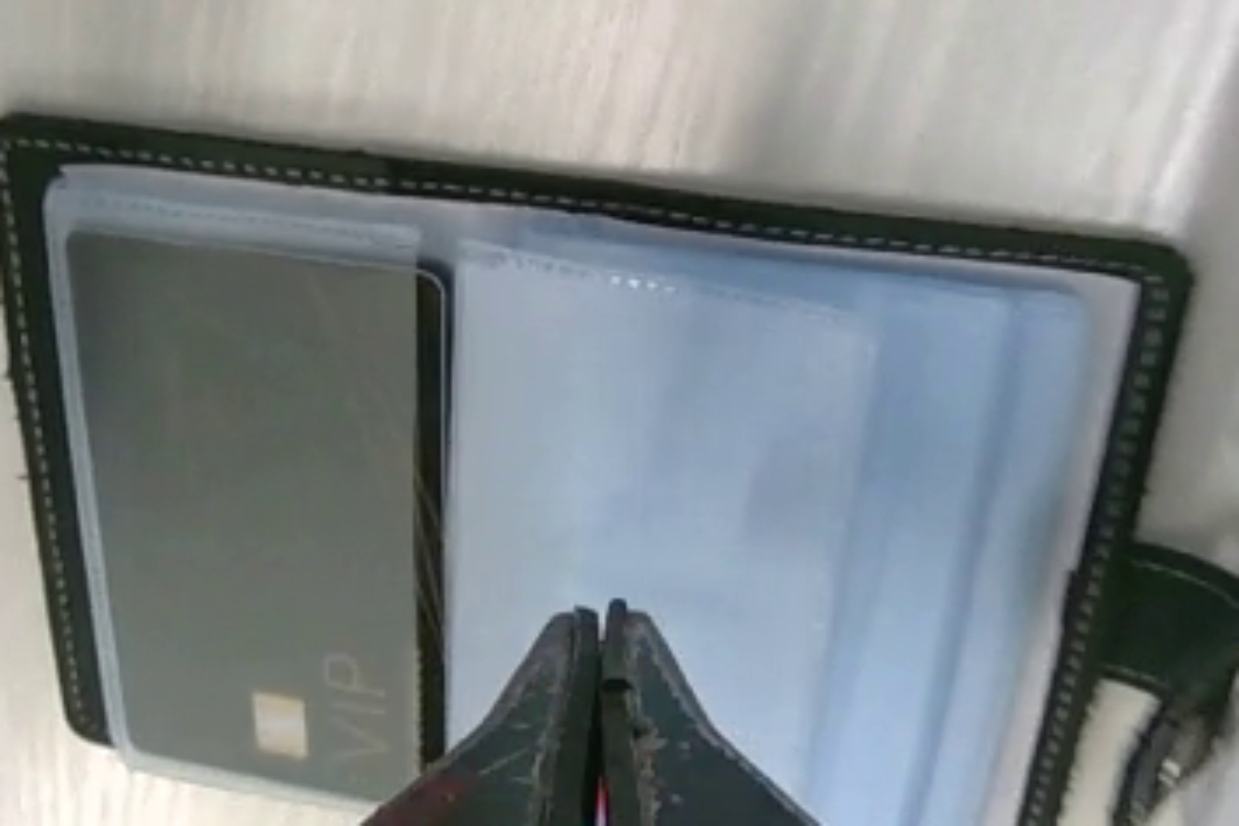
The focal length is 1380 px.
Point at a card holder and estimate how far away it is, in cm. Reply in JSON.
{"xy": [491, 397], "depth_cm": 18.0}
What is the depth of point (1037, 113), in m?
0.160
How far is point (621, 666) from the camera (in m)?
0.123
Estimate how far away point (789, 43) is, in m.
0.162
